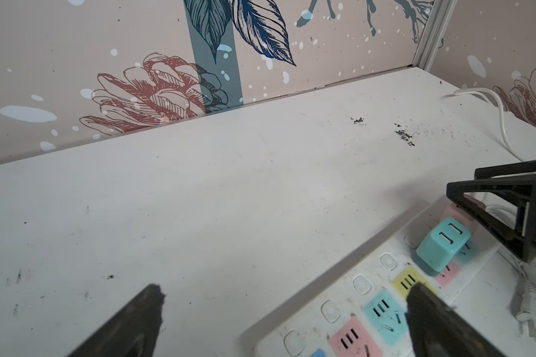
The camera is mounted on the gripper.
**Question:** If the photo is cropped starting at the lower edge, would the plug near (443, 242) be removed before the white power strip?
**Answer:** no

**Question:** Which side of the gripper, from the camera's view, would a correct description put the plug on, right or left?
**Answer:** right

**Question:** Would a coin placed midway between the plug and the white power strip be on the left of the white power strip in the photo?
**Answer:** no

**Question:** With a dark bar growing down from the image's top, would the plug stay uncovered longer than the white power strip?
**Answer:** no

